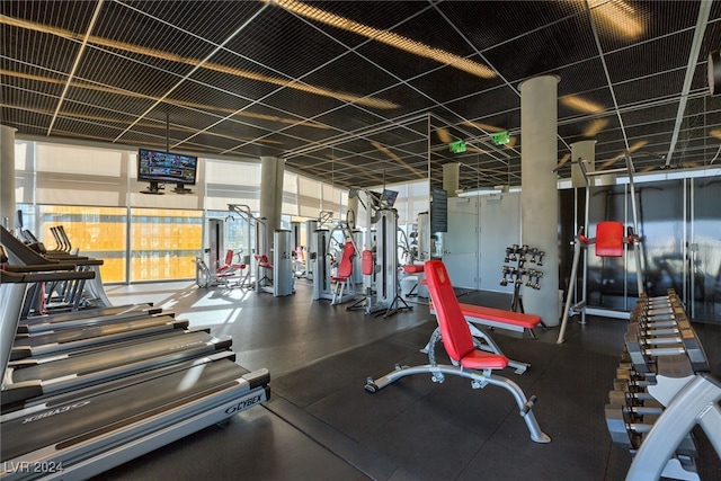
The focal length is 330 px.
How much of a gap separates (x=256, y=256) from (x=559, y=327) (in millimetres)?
6338

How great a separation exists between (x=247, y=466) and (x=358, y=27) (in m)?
3.89

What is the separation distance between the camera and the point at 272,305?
20.2 feet

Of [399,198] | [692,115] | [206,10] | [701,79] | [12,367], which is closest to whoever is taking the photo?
[12,367]

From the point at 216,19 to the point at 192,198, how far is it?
6413mm

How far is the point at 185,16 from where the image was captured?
3.26 meters

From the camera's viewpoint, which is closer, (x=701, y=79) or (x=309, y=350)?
(x=309, y=350)

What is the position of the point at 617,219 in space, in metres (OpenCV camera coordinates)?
(4.32, -0.36, 5.47)

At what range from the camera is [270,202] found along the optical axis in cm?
868

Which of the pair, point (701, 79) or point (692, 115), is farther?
point (692, 115)

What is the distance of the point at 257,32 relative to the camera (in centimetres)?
352

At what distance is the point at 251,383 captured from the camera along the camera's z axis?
7.46 ft

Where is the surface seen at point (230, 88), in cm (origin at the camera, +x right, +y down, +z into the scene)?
(-193, -226, 484)

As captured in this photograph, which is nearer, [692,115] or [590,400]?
[590,400]

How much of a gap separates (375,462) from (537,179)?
413 cm

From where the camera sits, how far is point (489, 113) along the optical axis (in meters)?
5.71

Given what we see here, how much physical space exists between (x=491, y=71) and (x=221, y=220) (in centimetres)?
719

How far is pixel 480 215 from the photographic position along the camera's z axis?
764 centimetres

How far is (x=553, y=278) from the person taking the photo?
452 centimetres

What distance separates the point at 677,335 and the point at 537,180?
136 inches

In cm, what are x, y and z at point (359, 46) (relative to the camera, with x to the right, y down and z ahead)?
(-1, -224, 376)

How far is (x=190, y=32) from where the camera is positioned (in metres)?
3.51

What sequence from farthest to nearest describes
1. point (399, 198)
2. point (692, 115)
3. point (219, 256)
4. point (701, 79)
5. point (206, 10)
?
point (399, 198)
point (219, 256)
point (692, 115)
point (701, 79)
point (206, 10)
